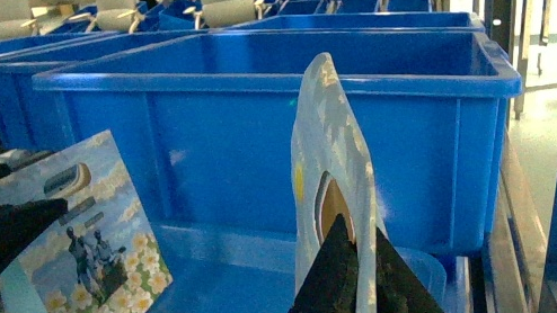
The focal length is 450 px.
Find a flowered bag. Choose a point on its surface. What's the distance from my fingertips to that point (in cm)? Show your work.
Where the fingertips would meet: pixel (351, 225), depth ≈ 10.1 cm
Flowered bag: pixel (76, 291), depth ≈ 33.9 cm
Ahead = object depth − fingertip depth = 33.9 − 10.1 = 23.8 cm
Right of the fingertips ≈ -18.6 cm
Down from the fingertips ≈ 10.4 cm
Straight-line distance = √(ahead² + right² + down²) = √(23.8² + (-18.6)² + 10.4²) = 31.9 cm
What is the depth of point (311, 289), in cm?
7.3
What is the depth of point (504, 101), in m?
0.372
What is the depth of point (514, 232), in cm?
48.5
